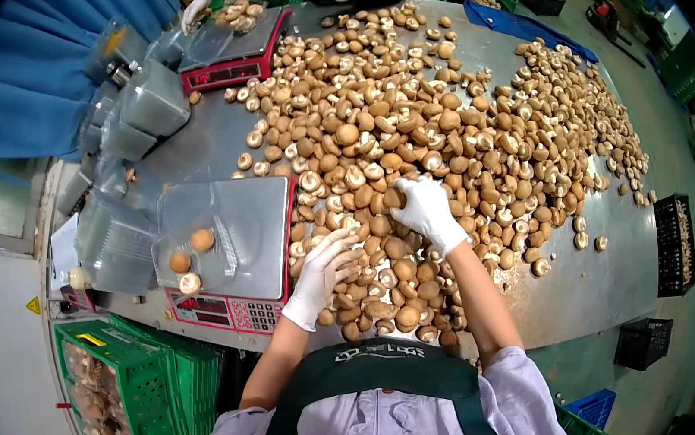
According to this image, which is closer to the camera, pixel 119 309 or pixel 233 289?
pixel 233 289

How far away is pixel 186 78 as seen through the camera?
0.607 m

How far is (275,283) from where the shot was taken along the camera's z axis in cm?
42.3

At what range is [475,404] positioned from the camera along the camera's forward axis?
0.202 m

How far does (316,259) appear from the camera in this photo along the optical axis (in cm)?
36.8

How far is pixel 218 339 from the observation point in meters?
0.505

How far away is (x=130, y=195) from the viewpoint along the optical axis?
0.621 meters

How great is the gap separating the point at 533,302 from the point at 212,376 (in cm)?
87.7

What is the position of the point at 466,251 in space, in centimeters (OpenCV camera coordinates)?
(17.8, 4.9, 36.8)

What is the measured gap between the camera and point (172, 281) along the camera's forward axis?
17.16 inches

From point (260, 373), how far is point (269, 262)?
187mm

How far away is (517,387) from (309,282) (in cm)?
31.0

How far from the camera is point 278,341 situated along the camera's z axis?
34.8 centimetres

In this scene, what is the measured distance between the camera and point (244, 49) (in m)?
0.578

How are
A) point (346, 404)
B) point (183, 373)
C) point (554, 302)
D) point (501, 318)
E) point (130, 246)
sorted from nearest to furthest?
point (346, 404) → point (501, 318) → point (130, 246) → point (554, 302) → point (183, 373)

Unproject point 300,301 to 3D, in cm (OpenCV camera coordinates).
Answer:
(-6.5, 11.7, 35.4)

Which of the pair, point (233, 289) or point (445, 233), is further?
point (233, 289)

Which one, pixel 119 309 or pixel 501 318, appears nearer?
pixel 501 318

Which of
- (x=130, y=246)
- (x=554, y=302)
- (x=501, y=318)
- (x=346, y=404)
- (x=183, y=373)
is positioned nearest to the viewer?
(x=346, y=404)

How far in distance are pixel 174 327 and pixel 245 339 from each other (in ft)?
0.696

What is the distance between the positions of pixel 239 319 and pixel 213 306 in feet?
0.206

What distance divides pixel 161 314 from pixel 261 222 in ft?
1.347

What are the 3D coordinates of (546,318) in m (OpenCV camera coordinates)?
(0.456, 0.220, 0.443)
